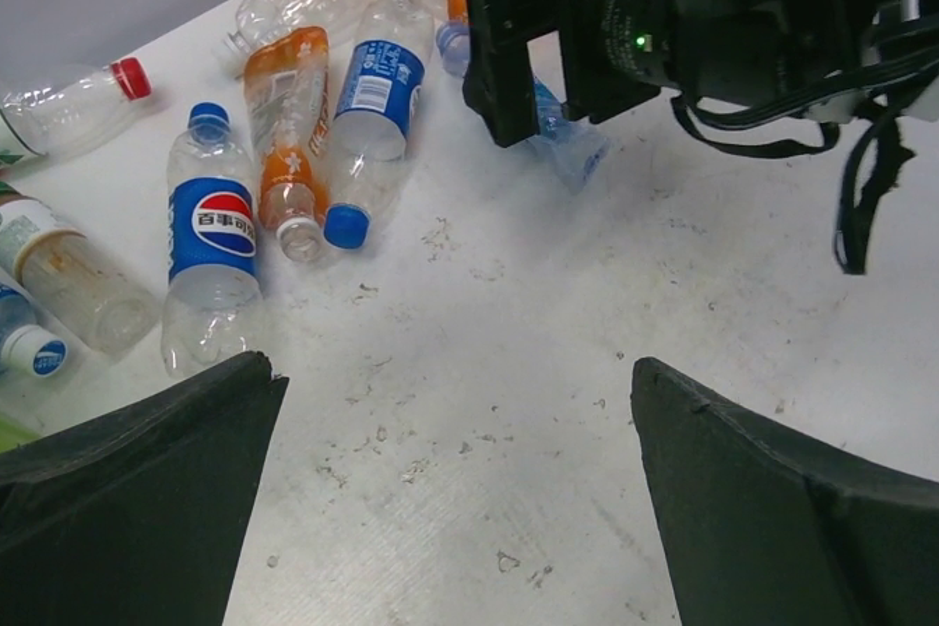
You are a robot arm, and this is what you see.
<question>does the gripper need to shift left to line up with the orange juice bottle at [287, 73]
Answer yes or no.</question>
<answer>yes</answer>
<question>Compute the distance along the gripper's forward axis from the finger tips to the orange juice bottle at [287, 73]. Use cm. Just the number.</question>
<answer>36.8</answer>
